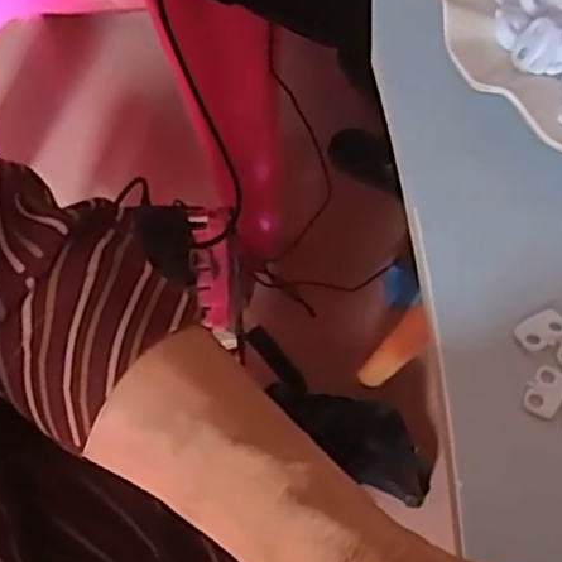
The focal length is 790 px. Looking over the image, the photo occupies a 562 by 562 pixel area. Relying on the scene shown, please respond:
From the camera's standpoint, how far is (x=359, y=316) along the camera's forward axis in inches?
42.53

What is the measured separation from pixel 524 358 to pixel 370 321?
81.7 cm

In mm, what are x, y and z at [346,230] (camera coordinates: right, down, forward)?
(93, -69, 1103)

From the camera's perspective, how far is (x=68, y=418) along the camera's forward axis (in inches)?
10.98

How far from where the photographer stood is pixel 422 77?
0.391 m

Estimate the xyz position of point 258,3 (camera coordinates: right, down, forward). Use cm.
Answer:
(-1.7, -25.0, 74.2)

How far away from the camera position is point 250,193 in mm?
1083

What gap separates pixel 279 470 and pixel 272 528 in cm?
1.7

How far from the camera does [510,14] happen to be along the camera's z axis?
0.315 meters

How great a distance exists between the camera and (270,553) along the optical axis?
0.229m

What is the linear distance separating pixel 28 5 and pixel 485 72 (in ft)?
2.327

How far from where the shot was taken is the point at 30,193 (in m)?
0.315

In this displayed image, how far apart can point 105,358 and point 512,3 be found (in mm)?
211

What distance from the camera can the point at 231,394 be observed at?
0.845ft

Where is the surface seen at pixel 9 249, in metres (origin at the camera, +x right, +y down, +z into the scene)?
(-0.092, -0.010, 0.289)

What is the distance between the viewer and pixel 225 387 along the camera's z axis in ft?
0.854
